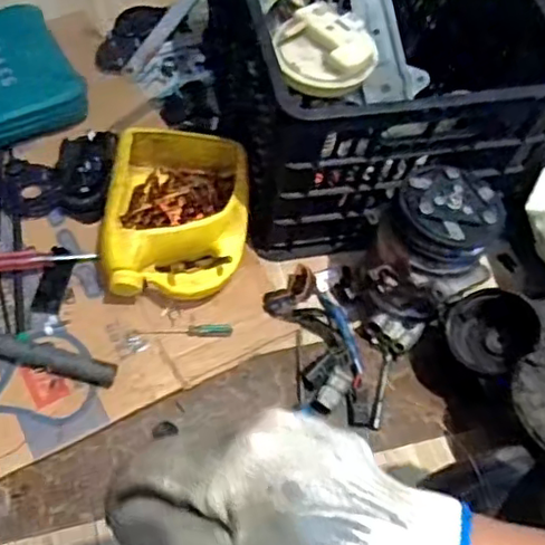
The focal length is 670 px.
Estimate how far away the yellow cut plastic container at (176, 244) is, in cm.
87.2
